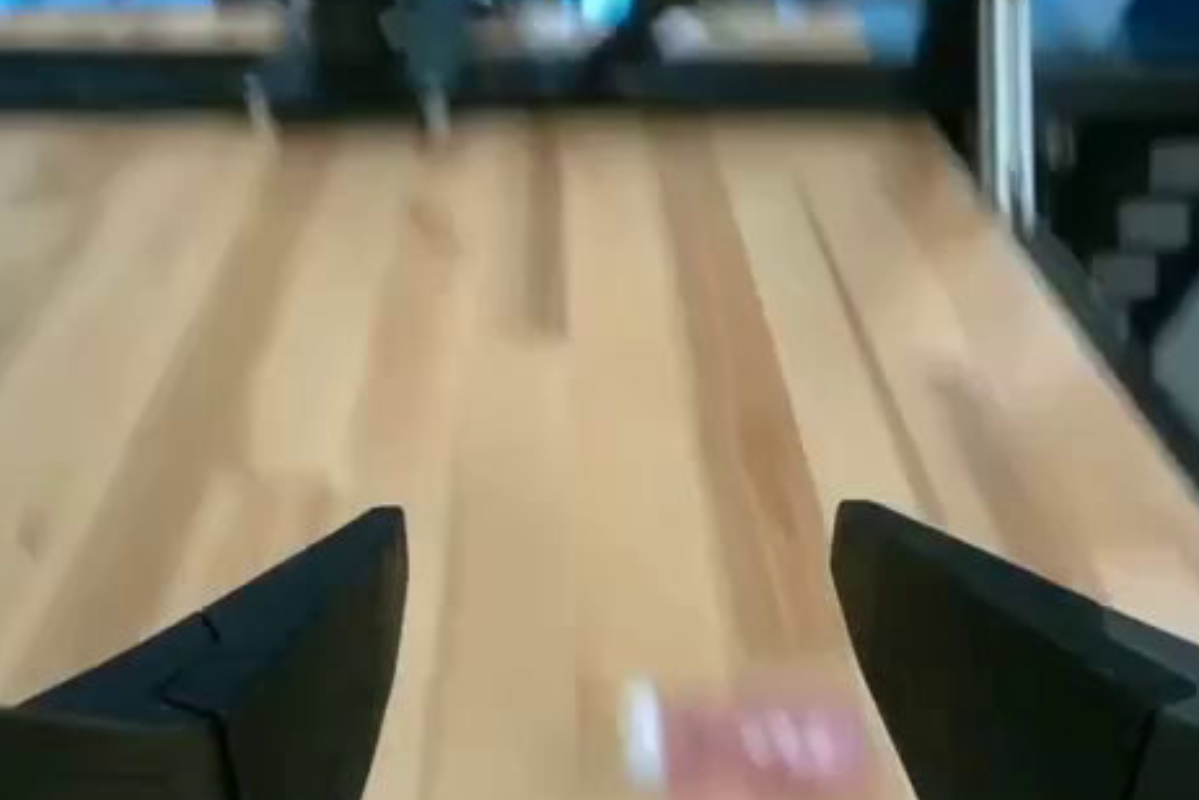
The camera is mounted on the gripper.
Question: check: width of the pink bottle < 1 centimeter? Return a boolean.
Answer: False

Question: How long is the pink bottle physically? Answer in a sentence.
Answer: The longest visible dimension of the pink bottle is 6.7 centimeters.

